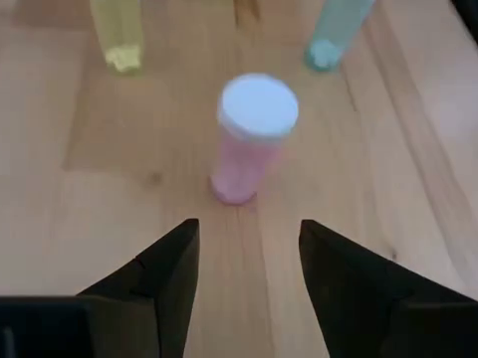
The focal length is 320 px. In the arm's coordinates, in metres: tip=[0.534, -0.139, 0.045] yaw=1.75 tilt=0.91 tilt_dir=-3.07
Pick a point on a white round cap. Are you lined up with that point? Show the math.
White round cap: at (260, 104)
Spot straight below the gripper: (231, 270)
Offset right in the picture ≈ 0.000 m
Offset up in the picture ≈ 0.037 m
Picture right, in the arm's axes = (cos(yaw), sin(yaw)) = (cos(1.75), sin(1.75)) = (-0.178, 0.984)
Picture up, in the arm's axes = (-sin(yaw), cos(yaw)) = (-0.984, -0.178)
Move = offset right · picture right + offset up · picture up = 0.000 · (-0.178, 0.984) + 0.037 · (-0.984, -0.178) = (-0.036, -0.007) m
New position = tip + move = (0.534, -0.139) + (-0.036, -0.007) = (0.498, -0.146) m
Distance to move = √((-0.036)² + (-0.007)²) = 0.037 m
Lined up (within 0.02 m)? 0.037 ≥ 0.02, so no
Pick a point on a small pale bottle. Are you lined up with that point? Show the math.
Small pale bottle: at (331, 43)
Spot straight below the gripper: (231, 270)
Offset right in the picture ≈ 0.057 m
Offset up in the picture ≈ 0.128 m
Picture right, in the arm's axes = (cos(yaw), sin(yaw)) = (cos(1.75), sin(1.75)) = (-0.178, 0.984)
Picture up, in the arm's axes = (-sin(yaw), cos(yaw)) = (-0.984, -0.178)
Move = offset right · picture right + offset up · picture up = 0.057 · (-0.178, 0.984) + 0.128 · (-0.984, -0.178) = (-0.136, 0.033) m
New position = tip + move = (0.534, -0.139) + (-0.136, 0.033) = (0.398, -0.106) m
Distance to move = √((-0.136)² + 0.033²) = 0.140 m
Lined up (within 0.02 m)? 0.140 ≥ 0.02, so no
